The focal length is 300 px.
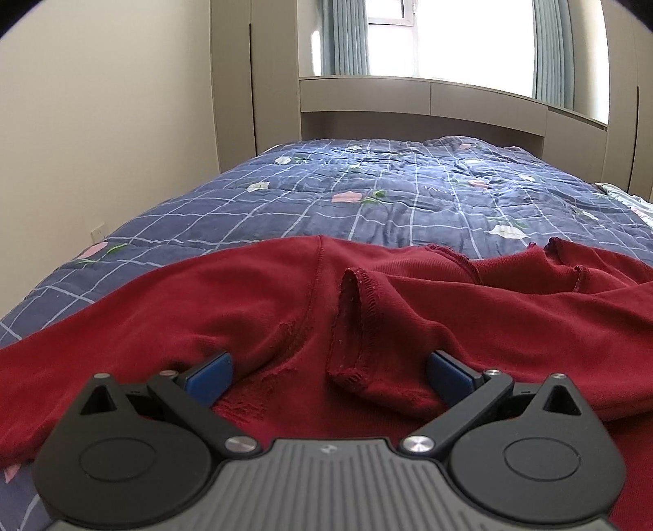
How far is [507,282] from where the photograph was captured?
192 mm

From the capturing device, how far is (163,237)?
0.311 meters

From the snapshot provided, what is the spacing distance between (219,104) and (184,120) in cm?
29.9

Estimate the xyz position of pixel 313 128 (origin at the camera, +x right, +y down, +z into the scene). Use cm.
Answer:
(-9.8, -89.5, 160.4)

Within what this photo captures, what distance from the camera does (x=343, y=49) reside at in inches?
60.01

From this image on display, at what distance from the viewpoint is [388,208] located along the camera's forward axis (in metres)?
0.372

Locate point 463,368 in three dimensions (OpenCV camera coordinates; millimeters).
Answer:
(52, 34, 108)

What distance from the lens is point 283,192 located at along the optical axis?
1.440ft

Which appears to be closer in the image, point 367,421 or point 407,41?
point 367,421

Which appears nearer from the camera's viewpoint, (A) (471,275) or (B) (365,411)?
(B) (365,411)

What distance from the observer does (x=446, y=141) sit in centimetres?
93.4

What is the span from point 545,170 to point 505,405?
0.876 meters

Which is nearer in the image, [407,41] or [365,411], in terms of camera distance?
[365,411]

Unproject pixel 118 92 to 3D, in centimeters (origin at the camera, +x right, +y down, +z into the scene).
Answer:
(-86.9, -78.4, 82.8)

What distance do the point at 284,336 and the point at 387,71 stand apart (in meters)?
2.128

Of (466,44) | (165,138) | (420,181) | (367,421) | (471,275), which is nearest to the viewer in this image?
(367,421)

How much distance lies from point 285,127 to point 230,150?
37.5cm

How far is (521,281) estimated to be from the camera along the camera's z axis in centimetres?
19.3

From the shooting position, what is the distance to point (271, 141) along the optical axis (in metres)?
1.558

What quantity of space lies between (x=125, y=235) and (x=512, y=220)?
0.511m

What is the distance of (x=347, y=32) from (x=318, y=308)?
2077 mm

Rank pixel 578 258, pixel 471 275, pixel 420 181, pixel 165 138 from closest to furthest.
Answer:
pixel 471 275 < pixel 578 258 < pixel 420 181 < pixel 165 138

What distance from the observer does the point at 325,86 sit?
1.351 meters
